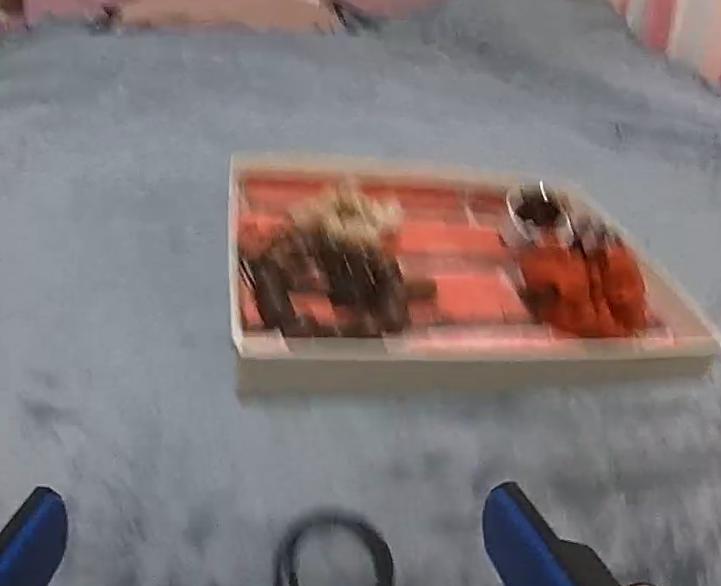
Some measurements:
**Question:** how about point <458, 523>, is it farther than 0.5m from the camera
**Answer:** no

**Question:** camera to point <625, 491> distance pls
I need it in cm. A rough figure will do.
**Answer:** 24cm

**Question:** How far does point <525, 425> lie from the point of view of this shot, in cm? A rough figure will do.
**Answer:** 27cm

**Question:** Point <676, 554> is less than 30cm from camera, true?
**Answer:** yes

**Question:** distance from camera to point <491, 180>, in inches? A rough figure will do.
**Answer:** 19in

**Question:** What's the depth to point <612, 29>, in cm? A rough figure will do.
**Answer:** 142cm

